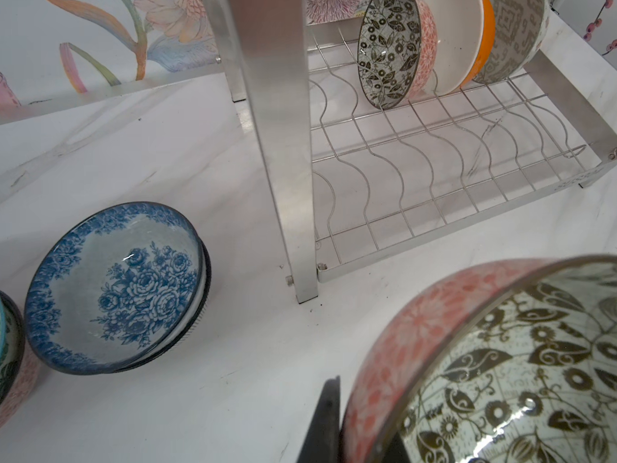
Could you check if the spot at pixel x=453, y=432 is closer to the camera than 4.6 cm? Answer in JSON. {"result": false}
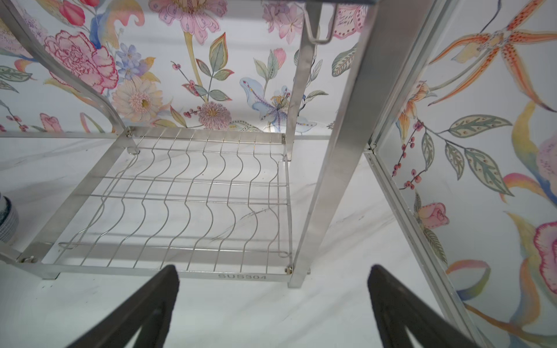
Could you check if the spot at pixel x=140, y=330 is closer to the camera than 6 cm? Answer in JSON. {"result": false}
